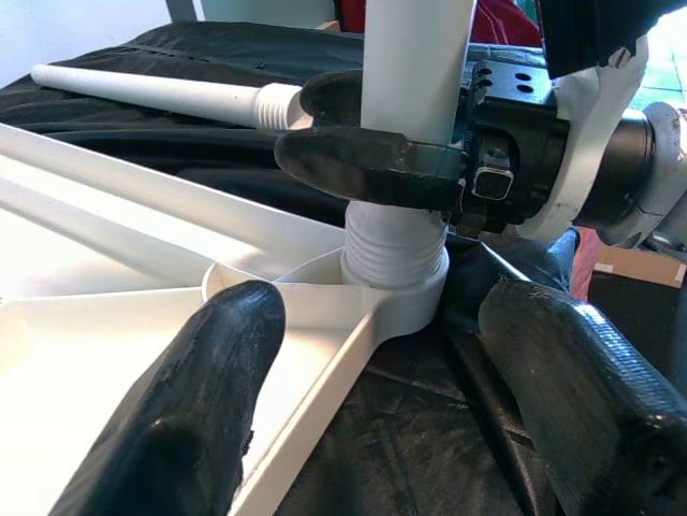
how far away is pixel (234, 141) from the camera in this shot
39.9 centimetres
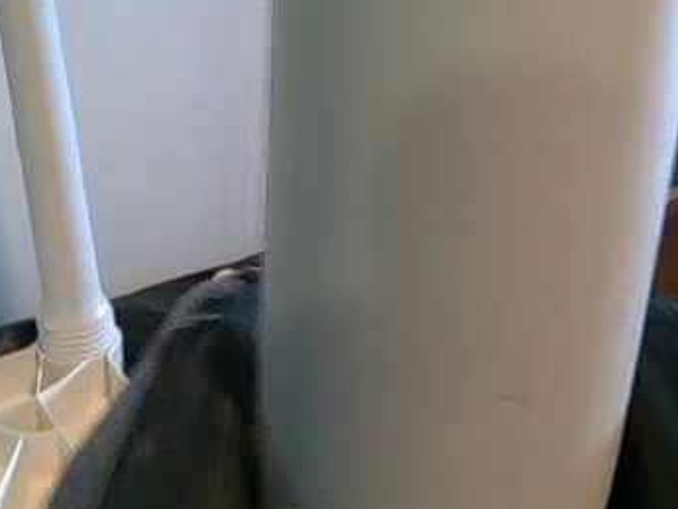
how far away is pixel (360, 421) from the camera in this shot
6.0 centimetres
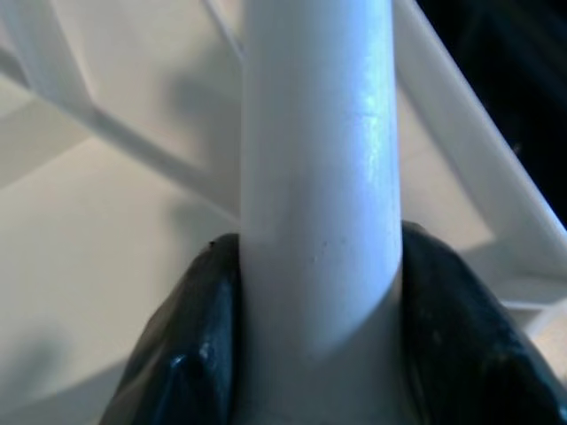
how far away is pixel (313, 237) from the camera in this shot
6.9 centimetres
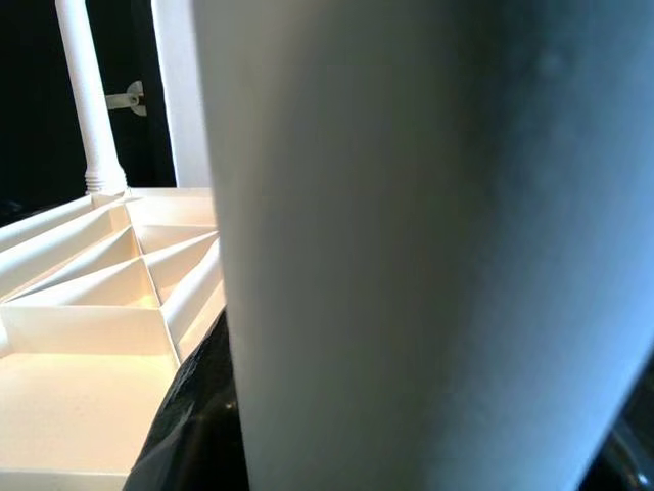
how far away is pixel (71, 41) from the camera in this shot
48.5 centimetres
